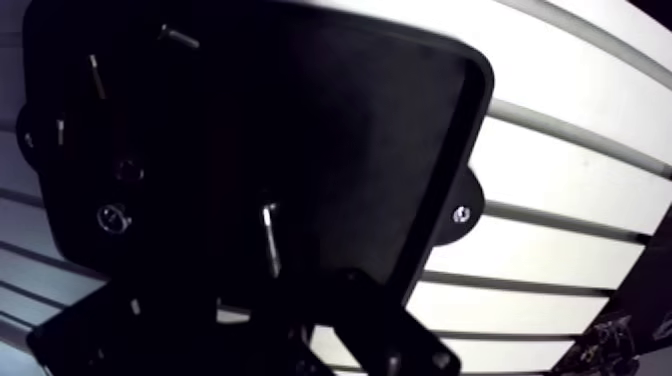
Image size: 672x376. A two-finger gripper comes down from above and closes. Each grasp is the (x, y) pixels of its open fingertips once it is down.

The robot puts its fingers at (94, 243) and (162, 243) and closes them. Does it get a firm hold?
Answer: No

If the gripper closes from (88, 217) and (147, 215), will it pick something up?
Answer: Yes

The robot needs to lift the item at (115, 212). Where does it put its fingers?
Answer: [[90, 236], [149, 189]]

